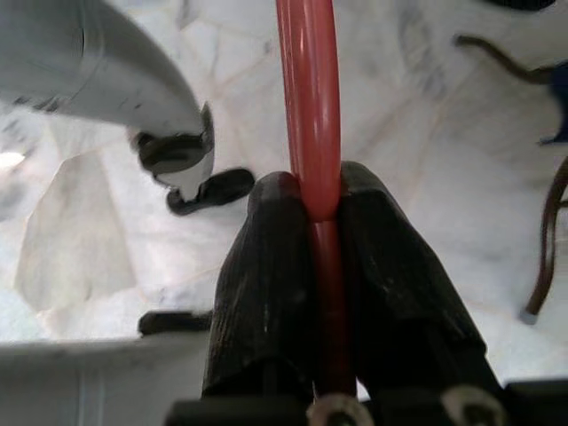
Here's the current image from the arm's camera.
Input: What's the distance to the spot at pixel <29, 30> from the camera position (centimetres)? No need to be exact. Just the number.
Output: 19
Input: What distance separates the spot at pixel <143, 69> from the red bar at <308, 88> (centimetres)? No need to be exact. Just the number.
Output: 24
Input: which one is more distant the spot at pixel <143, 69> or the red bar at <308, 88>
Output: spot at pixel <143, 69>
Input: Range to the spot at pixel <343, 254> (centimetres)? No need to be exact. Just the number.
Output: 7
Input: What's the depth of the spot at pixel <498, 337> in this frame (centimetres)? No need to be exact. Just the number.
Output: 66
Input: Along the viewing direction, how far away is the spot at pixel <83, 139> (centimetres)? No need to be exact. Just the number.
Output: 78
